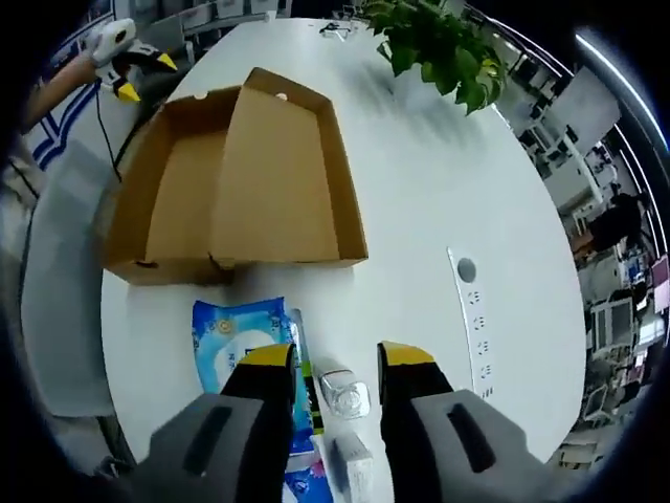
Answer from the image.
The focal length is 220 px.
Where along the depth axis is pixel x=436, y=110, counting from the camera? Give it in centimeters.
48 centimeters
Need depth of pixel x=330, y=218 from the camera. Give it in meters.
0.29 meters
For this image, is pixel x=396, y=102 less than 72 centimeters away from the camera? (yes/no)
yes
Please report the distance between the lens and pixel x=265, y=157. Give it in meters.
0.25 meters
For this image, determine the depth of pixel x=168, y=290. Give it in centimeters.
23 centimeters
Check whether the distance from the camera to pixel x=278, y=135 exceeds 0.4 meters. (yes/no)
no
